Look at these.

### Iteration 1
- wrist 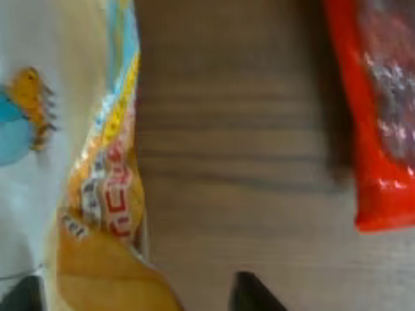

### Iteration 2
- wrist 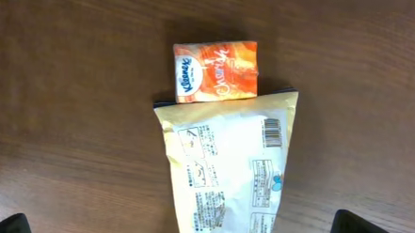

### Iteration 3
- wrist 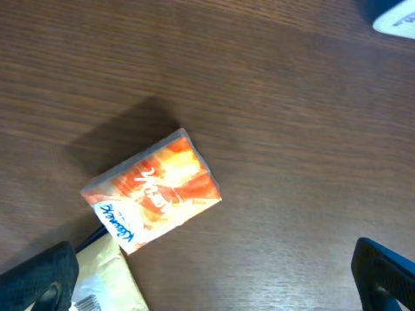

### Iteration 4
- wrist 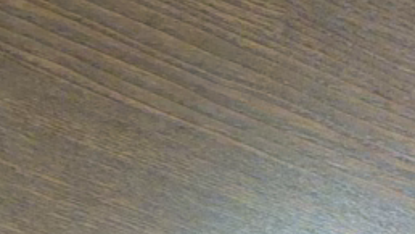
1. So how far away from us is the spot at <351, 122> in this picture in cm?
24.7 cm
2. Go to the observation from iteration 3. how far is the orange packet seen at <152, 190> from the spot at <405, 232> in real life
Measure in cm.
22.2 cm
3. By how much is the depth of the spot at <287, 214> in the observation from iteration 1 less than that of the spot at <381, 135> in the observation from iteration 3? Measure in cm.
4.2 cm
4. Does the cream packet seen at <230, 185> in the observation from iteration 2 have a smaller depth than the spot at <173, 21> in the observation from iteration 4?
no
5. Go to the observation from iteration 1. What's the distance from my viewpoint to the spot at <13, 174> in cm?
9.3 cm
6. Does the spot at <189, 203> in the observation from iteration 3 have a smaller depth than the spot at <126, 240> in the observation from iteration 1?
no
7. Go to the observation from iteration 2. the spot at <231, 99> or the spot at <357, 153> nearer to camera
the spot at <231, 99>
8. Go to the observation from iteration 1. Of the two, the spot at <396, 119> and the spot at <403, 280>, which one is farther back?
the spot at <403, 280>
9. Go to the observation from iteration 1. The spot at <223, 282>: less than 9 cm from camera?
no
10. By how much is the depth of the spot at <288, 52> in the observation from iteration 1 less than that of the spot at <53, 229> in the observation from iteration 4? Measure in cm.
9.2 cm
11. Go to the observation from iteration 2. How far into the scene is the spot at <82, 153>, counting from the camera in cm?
30.4 cm
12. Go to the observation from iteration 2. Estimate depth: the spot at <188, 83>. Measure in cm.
27.2 cm
